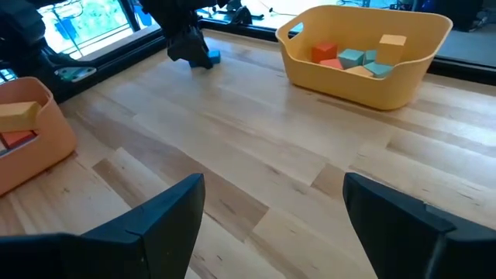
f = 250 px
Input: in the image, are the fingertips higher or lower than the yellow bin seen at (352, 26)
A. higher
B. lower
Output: B
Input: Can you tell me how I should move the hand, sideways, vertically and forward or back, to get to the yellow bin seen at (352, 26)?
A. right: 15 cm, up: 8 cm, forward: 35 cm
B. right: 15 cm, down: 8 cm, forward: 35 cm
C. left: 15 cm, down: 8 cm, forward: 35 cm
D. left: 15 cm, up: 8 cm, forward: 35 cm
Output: A
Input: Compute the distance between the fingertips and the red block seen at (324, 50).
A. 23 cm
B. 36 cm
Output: B
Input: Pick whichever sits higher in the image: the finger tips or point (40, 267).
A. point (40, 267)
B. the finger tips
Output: B
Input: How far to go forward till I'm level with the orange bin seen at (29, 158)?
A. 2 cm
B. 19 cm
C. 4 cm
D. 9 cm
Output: B
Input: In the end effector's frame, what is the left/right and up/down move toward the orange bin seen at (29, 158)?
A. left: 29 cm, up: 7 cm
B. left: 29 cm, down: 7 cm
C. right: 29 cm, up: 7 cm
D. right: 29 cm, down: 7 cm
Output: B
